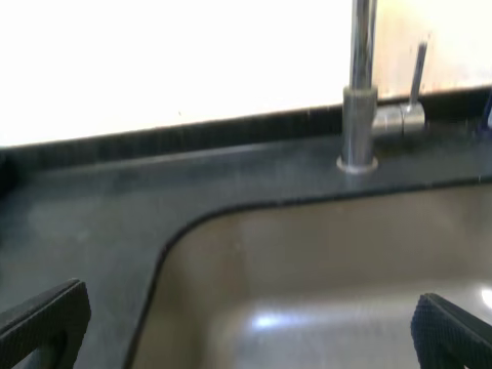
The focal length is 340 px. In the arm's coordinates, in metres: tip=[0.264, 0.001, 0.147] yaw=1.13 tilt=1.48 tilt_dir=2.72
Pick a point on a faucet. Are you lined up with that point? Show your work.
Faucet: at (363, 92)
Spot straight below the gripper: below the picture
Error right in the picture ≈ 0.105 m
Error up in the picture ≈ 0.287 m
Picture right, in the arm's axes = (cos(yaw), sin(yaw)) = (cos(1.13), sin(1.13)) = (0.427, 0.904)
Picture up, in the arm's axes = (-sin(yaw), cos(yaw)) = (-0.904, 0.427)
Move = error right × picture right + error up × picture up = 0.105 × (0.427, 0.904) + 0.287 × (-0.904, 0.427) = (-0.215, 0.217) m
Goal = tip + move = (0.264, 0.001) + (-0.215, 0.217) = (0.049, 0.218) m
Length of the move = √((-0.215)² + 0.217²) = 0.305 m
Lined up (within 0.02 m)? 0.305 ≥ 0.02, so no
